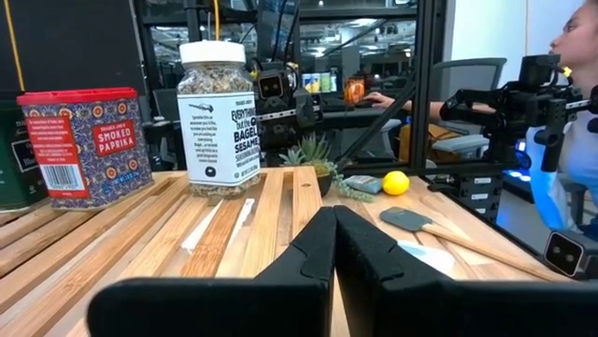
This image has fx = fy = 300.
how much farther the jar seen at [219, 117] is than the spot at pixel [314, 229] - 6.8 in.
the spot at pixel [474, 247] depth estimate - 15.7 in.
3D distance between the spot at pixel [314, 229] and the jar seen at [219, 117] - 7.7 in.
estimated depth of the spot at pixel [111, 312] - 1.4 in.
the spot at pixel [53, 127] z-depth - 9.6 in.
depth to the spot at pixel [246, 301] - 1.4 in.
